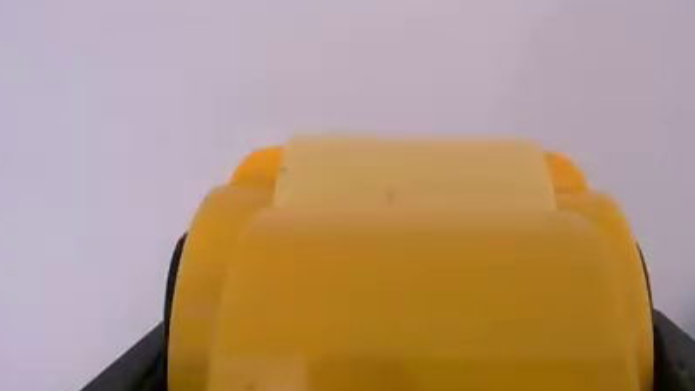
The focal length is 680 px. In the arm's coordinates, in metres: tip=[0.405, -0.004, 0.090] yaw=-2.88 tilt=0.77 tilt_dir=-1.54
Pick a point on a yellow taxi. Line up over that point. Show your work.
Yellow taxi: pixel (415, 320)
Spot straight below the gripper: (411, 353)
Offset right in the image ~ -0.006 m
Offset up in the image ~ 0.005 m
Image right, in the arm's axes = (cos(yaw), sin(yaw)) = (cos(-2.88), sin(-2.88)) = (-0.966, -0.259)
Image up, in the arm's axes = (-sin(yaw), cos(yaw)) = (0.259, -0.966)
Move = offset right * image right + offset up * image up = -0.006 * (-0.966, -0.259) + 0.005 * (0.259, -0.966) = (0.007, -0.003) m
New position = tip + move = (0.405, -0.004) + (0.007, -0.003) = (0.412, -0.007) m
Distance to move = sqrt(0.007**2 + (-0.003)**2) = 0.008 m
Lined up before moving (within 0.02 m)? 0.008 < 0.02, so yes
